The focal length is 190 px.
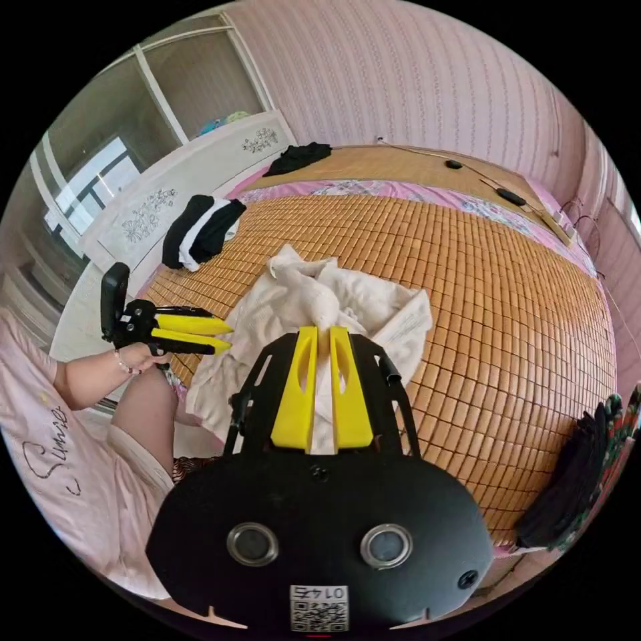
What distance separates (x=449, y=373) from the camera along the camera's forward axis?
0.28m

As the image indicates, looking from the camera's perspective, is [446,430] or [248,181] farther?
[248,181]

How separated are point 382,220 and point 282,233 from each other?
0.34 metres

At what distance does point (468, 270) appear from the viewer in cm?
36.0

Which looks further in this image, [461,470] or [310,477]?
[461,470]

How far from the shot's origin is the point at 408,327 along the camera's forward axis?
0.30m

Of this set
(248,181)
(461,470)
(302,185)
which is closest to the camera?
(461,470)

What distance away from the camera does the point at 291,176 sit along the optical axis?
961mm

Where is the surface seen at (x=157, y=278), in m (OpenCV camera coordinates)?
(-0.913, -0.269, 0.792)

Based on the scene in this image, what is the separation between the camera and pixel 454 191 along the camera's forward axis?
0.54m

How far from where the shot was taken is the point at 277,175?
1.05 m

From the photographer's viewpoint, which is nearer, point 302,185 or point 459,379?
point 459,379

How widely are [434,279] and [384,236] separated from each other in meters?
0.19

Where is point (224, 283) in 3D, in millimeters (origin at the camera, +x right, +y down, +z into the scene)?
(-308, -139, 545)

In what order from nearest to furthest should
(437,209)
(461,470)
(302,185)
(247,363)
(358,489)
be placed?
(358,489) < (461,470) < (247,363) < (437,209) < (302,185)

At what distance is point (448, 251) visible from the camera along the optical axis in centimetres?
40.2

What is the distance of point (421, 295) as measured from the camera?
0.31 meters

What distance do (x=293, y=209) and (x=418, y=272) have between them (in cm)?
57.5

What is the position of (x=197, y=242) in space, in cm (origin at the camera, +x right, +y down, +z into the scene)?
(-46.5, -32.1, 58.0)

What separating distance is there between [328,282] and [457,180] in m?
0.91

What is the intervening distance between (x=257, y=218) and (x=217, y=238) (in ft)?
0.69

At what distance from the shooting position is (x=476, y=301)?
32.1 centimetres

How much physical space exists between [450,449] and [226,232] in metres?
0.93
